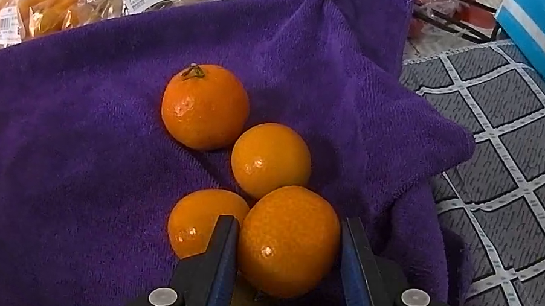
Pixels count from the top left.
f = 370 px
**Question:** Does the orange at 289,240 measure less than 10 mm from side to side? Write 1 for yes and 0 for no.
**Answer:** 0

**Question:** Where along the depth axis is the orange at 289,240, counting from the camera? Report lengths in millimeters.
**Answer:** 103

